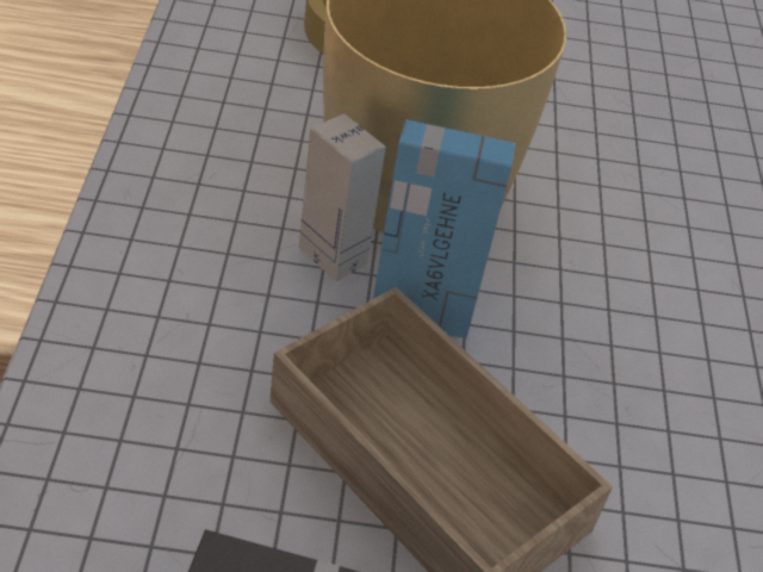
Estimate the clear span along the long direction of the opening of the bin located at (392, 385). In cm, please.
13.4
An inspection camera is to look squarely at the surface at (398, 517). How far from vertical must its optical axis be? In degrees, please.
90
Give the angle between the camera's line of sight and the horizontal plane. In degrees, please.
45
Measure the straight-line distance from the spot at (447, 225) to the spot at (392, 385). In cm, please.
8.2
